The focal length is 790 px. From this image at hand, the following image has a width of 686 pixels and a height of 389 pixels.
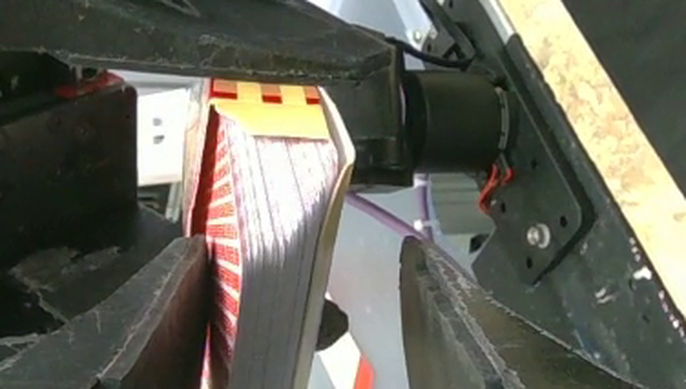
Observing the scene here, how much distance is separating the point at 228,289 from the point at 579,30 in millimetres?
351

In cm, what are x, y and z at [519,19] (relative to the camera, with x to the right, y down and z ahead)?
(10.7, -10.7, 48.3)

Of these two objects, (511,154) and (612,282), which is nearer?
(612,282)

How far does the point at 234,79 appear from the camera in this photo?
15.2cm

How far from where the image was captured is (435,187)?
55.2 cm

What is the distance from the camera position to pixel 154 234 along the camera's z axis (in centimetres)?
22.0

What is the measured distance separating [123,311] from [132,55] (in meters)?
0.062

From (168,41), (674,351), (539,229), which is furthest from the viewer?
(539,229)

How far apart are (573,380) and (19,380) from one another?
57 millimetres

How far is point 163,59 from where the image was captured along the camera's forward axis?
149 mm

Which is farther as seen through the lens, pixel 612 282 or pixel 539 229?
pixel 539 229

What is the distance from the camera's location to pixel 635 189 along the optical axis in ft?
1.299

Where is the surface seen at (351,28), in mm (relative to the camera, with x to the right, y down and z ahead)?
(2, -35, 165)

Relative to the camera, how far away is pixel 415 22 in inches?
23.45

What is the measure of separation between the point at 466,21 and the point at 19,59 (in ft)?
1.227

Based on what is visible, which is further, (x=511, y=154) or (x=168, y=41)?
(x=511, y=154)

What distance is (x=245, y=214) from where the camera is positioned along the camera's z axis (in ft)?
0.418

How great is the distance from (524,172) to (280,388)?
356 millimetres

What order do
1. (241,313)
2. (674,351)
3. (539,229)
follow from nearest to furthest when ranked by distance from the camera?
1. (241,313)
2. (674,351)
3. (539,229)

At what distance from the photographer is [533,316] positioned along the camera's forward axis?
1.541 feet

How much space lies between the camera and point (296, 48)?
0.153m

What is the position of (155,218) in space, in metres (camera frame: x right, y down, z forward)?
(-0.054, 0.007, 0.227)

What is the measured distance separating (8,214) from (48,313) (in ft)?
0.095
